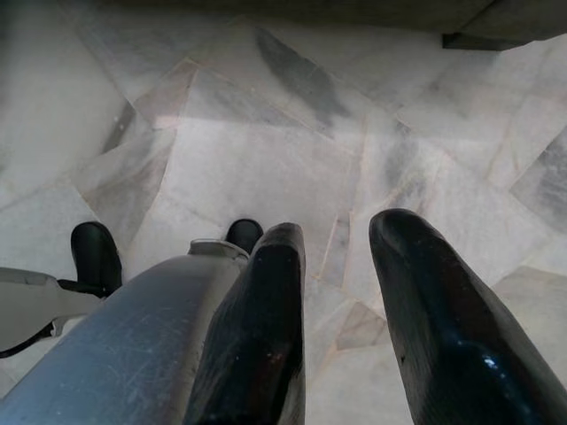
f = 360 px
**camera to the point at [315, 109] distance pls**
The point at [315, 109] sits about 0.655 m away.

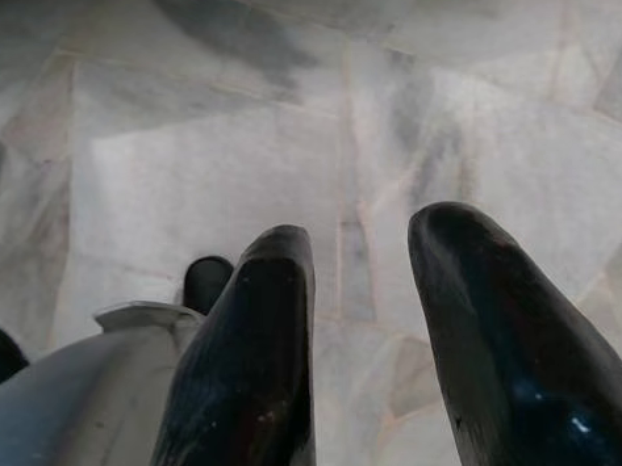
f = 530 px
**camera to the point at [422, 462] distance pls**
The point at [422, 462] sits about 0.659 m away.

